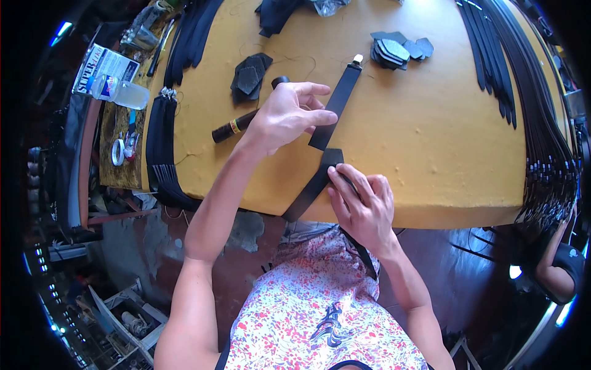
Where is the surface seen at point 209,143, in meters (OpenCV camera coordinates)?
(-0.183, -0.080, 0.322)

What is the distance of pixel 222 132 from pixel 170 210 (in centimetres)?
135.9

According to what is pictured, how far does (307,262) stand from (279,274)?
0.076 meters

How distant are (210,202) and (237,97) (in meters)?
0.192

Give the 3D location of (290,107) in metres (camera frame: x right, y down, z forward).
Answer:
(-0.018, -0.092, 0.211)

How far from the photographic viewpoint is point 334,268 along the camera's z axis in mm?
408

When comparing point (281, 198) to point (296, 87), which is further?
point (281, 198)

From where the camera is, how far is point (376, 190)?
10.30 inches

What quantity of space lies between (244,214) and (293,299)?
0.960m

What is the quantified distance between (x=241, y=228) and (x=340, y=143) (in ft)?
3.533

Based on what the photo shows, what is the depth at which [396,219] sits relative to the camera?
0.303 meters

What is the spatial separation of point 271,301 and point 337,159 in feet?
0.845

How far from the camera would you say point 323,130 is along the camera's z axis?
0.259 m

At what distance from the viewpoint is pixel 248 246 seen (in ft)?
3.927

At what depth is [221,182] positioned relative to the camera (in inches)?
9.02

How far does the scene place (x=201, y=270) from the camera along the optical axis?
0.815 feet

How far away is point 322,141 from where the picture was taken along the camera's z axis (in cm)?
26.2

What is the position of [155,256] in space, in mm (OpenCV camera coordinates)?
(-1530, 718, 1363)

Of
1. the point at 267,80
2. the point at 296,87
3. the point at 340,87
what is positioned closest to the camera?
the point at 296,87

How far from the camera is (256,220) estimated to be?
117.4 cm

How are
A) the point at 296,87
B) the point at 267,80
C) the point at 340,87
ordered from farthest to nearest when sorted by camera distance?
the point at 267,80 → the point at 340,87 → the point at 296,87
